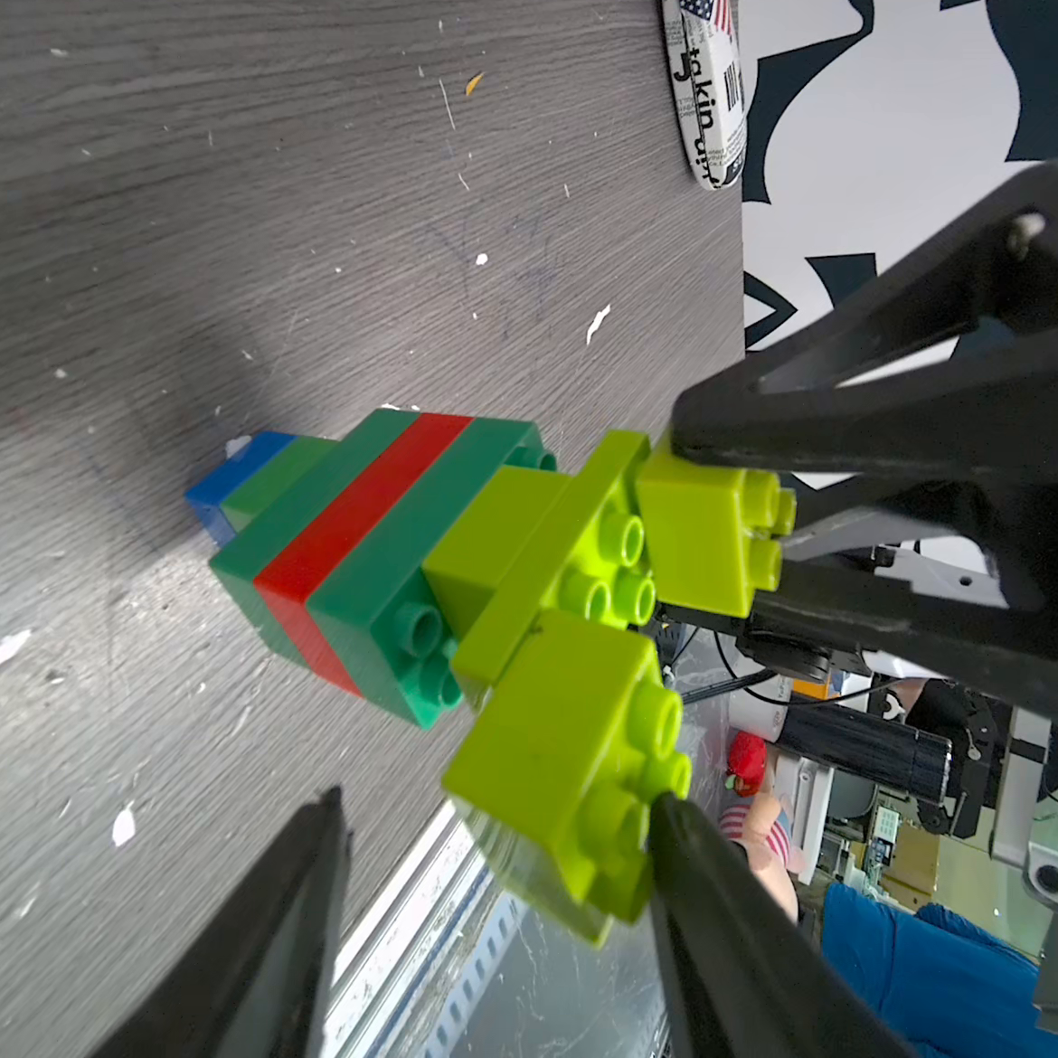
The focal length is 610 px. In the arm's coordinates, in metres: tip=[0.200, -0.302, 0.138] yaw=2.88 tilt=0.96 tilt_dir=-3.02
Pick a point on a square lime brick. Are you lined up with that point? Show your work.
Square lime brick: at (557, 773)
Where the gripper would land, going straight down: (487, 838)
Gap right in the image ≈ -0.005 m, after correcting for the viewing angle (in raw pixels, the point is right of the landing spot)
Gap up in the image ≈ 0.019 m
Image right, in the arm's axes = (cos(yaw), sin(yaw)) = (cos(2.88), sin(2.88)) = (-0.966, 0.259)
Image up, in the arm's axes = (-sin(yaw), cos(yaw)) = (-0.259, -0.966)
Move = gap right · image right + gap up · image up = -0.005 · (-0.966, 0.259) + 0.019 · (-0.259, -0.966) = (0.000, -0.020) m
New position = tip + move = (0.200, -0.302) + (0.000, -0.020) = (0.200, -0.322) m
Distance to move = √(0.000² + (-0.020)²) = 0.02000 m
Lined up (within 0.02 m)? 0.02000 ≥ 0.02, so no
